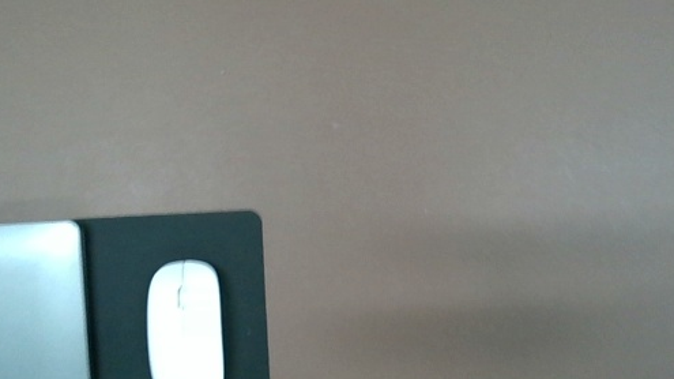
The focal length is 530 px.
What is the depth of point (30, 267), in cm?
42.1
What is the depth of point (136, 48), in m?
0.430
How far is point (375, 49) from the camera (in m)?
0.434
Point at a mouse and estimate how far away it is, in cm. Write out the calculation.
Pixel: (185, 327)
Edges: (148, 333), (221, 329)
Size in the image = √((221 − 148)² + (333 − 329)²) = 73 px
True size ≈ 6.0 cm
Depth = focal length × true size ÷ size in the image = 530 × 6.0 ÷ 73 = 43.6 cm
